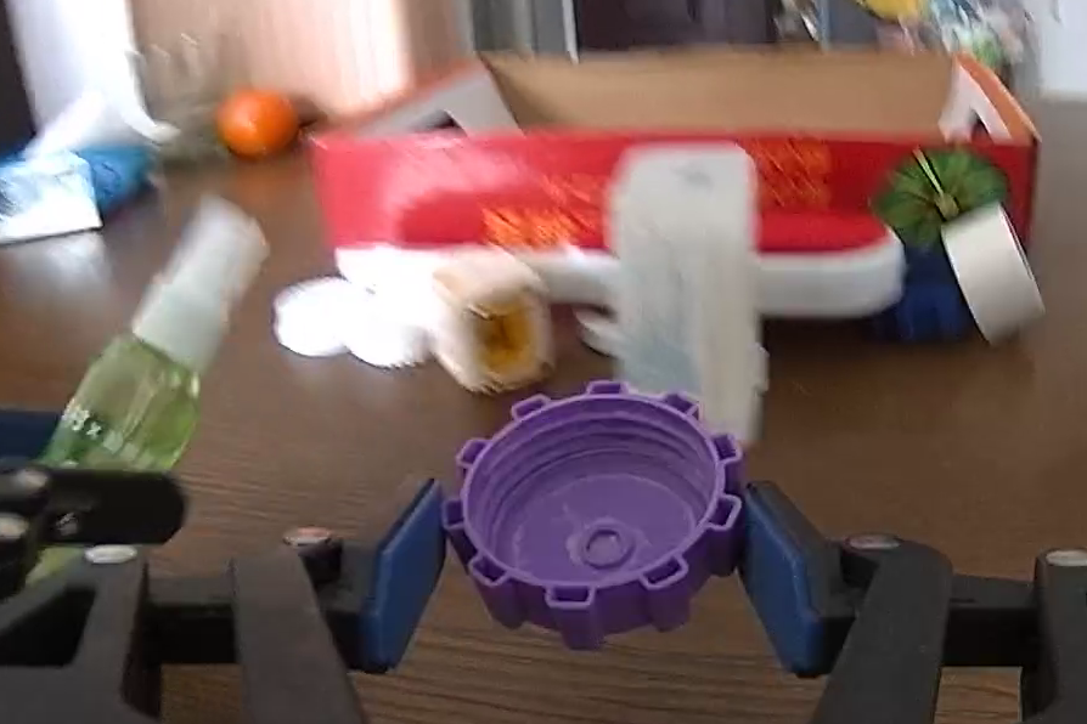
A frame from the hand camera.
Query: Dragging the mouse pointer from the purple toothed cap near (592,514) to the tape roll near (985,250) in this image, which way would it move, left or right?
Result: right
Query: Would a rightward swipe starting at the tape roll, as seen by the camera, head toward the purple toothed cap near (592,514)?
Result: no
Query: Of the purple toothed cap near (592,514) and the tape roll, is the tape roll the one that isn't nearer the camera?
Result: yes
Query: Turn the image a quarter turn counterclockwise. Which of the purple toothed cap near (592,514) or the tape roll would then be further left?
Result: the tape roll
